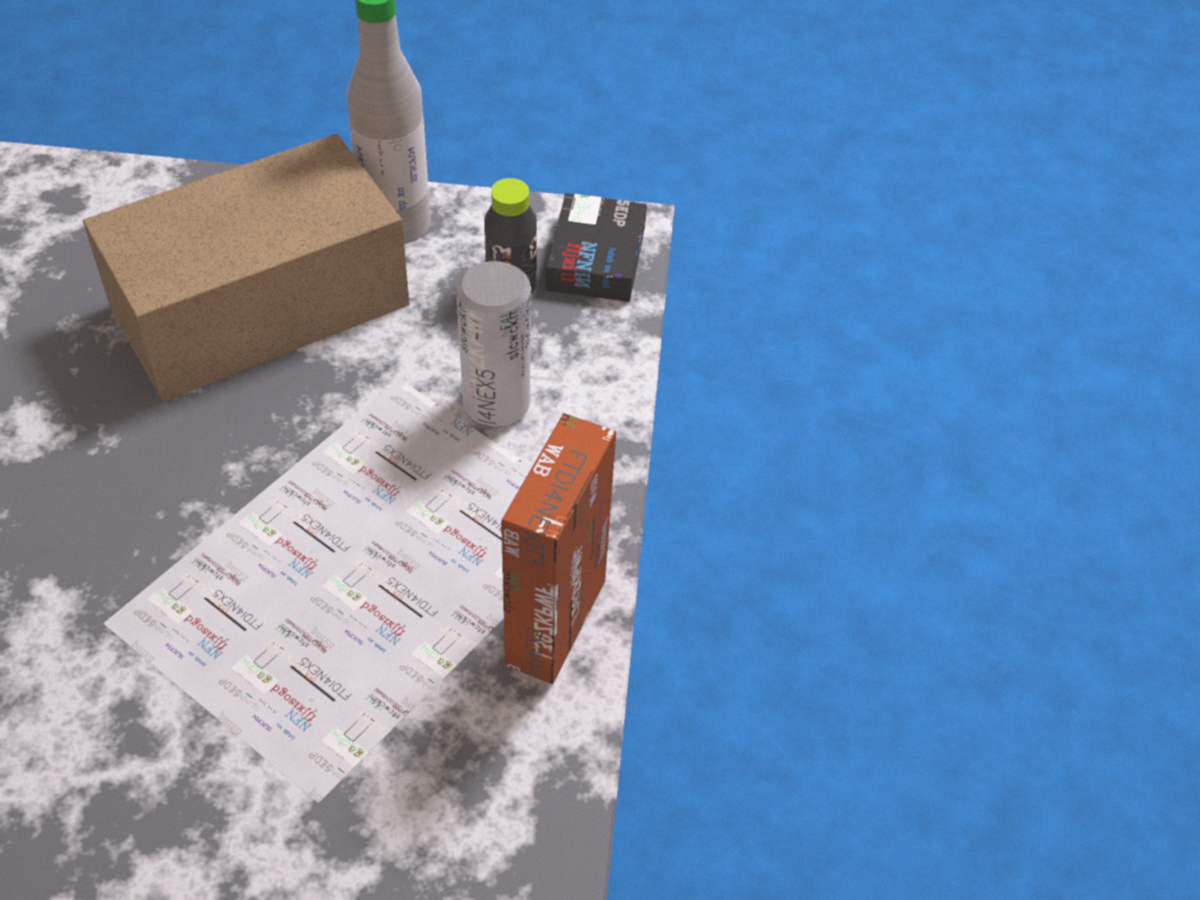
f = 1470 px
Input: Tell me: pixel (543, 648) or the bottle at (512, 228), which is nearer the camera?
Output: Pixel (543, 648)
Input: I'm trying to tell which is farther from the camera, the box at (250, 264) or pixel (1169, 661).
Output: Pixel (1169, 661)
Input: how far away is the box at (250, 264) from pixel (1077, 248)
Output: 1832 mm
